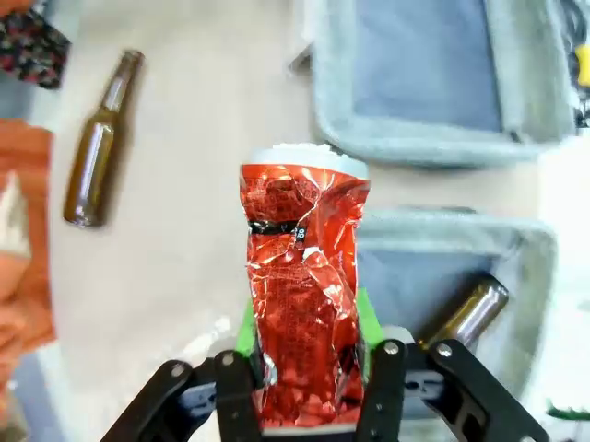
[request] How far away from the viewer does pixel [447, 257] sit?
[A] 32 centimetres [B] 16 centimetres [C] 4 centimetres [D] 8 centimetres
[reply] [A]
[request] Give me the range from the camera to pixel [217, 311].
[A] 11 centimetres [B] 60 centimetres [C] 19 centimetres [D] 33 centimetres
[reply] [D]
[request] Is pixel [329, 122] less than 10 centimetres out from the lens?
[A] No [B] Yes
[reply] [A]
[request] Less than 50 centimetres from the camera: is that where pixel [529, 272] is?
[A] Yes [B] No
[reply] [A]
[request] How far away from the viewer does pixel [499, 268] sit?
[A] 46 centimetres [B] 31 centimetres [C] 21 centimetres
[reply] [B]
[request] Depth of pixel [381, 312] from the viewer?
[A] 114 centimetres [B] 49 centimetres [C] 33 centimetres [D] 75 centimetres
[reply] [C]
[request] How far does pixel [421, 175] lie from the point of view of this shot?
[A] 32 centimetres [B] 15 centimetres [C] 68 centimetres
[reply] [A]
